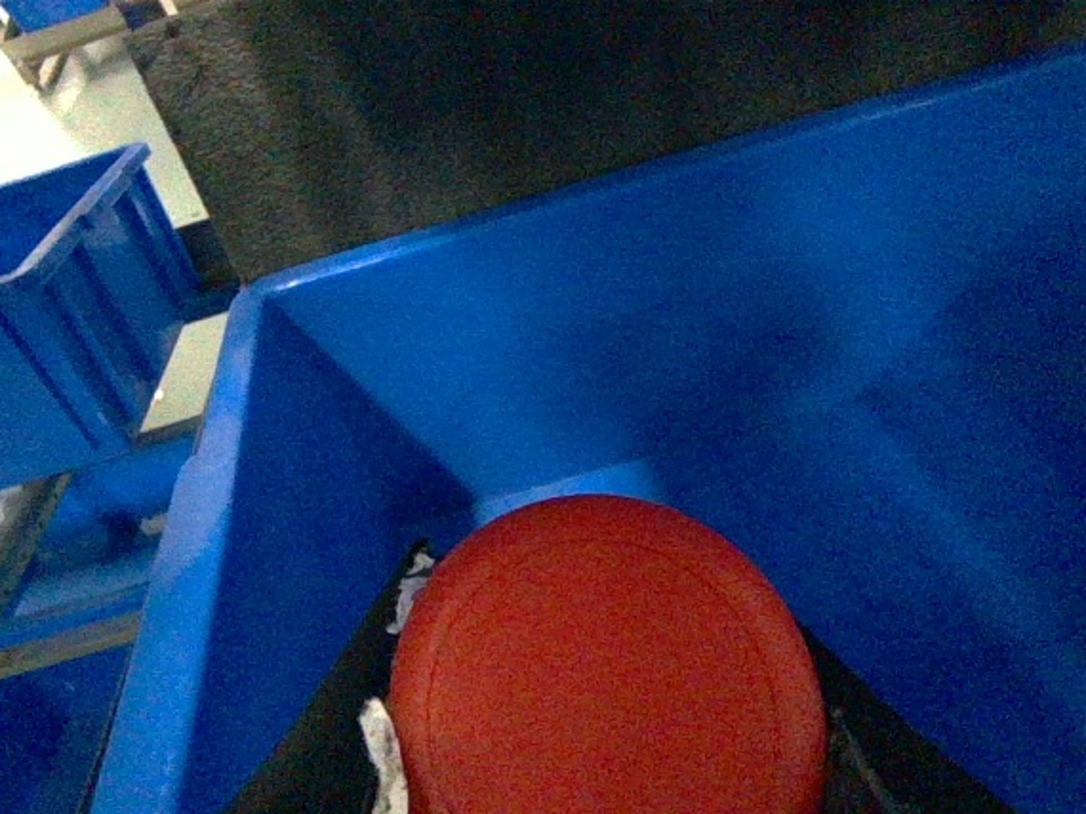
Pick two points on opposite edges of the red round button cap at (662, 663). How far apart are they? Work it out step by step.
True span ≈ 3.7 cm
Edge pixels: (395, 663), (810, 663)
Span in pixels = 810 - 395 = 415 px
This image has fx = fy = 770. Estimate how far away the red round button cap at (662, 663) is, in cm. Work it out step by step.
Depth = focal length × true span / span in pixels = 770 × 3.7 / 415 = 6.9 cm
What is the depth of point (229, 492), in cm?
24.7
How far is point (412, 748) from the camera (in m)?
0.065
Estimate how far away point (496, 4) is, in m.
0.302
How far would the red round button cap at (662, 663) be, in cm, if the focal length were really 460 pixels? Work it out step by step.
Depth = focal length × true span / span in pixels = 460 × 3.7 / 415 = 4.1 cm
